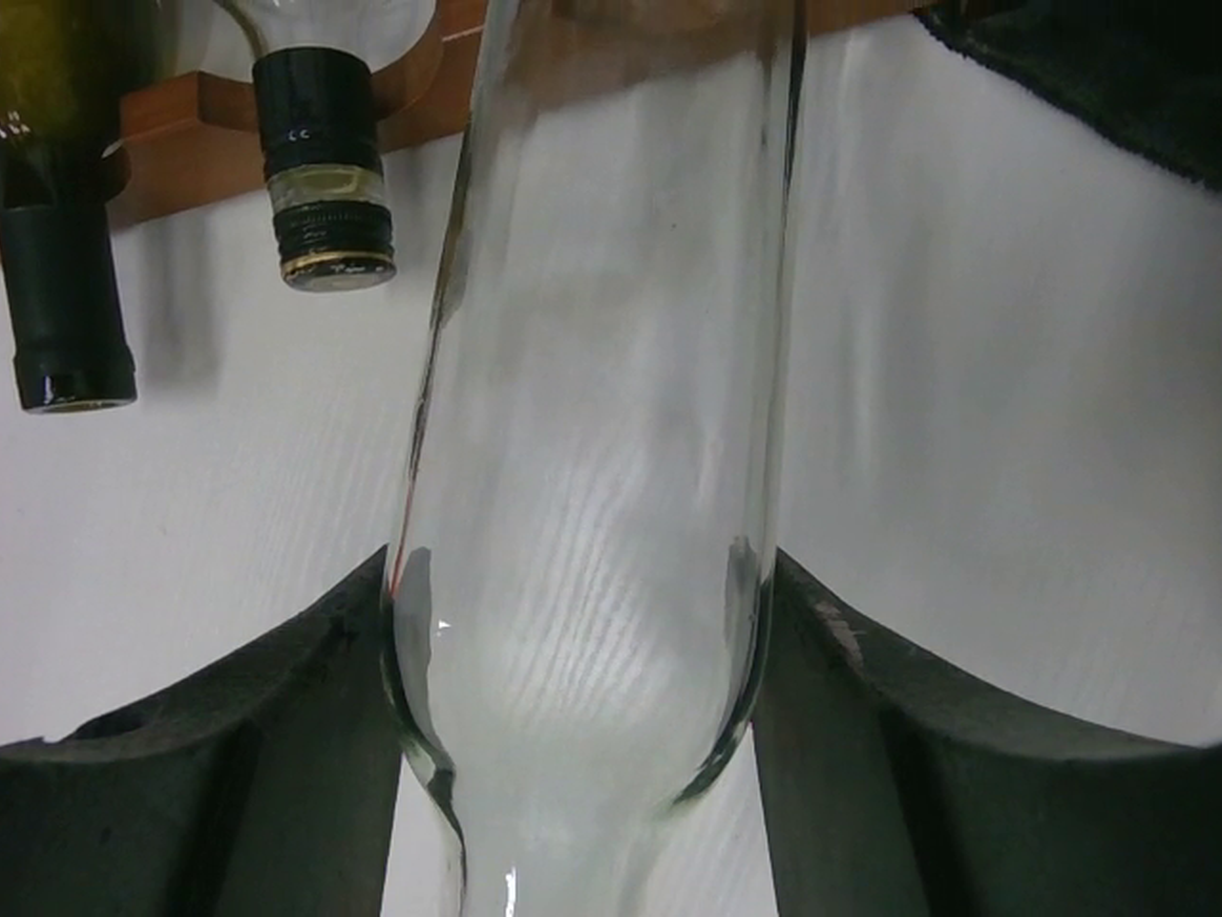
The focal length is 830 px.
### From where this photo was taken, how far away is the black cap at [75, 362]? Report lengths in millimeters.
~226 mm

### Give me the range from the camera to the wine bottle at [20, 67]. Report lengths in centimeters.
~22.1 cm

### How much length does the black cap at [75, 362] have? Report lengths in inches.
~2.3 in

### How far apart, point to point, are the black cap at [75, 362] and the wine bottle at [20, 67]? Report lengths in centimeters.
~8.0 cm

